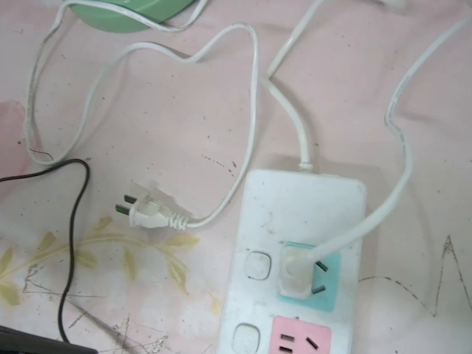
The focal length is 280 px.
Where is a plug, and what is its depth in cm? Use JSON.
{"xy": [150, 214], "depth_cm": 22.1}
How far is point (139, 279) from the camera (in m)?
0.225
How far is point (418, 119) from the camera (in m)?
0.205
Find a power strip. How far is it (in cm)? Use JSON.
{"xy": [297, 209], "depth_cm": 18.4}
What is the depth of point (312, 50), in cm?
23.4
